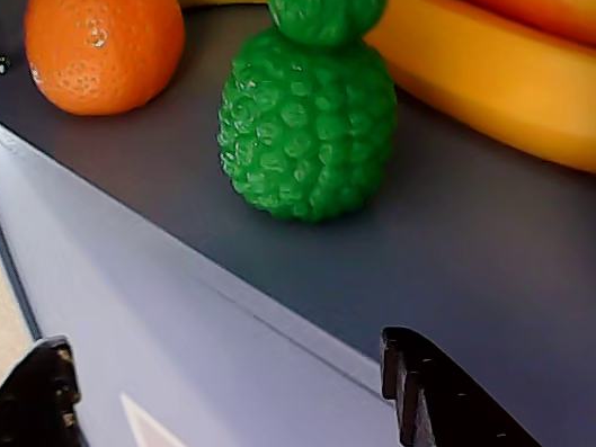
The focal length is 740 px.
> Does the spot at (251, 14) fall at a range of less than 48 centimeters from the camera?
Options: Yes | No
Yes
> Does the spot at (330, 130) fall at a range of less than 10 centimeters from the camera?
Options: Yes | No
No
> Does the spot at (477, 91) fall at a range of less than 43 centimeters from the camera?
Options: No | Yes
Yes
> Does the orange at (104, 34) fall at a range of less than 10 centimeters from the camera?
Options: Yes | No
No
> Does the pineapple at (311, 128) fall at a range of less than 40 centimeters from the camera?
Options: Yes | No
Yes
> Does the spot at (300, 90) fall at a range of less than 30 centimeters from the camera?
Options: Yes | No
Yes
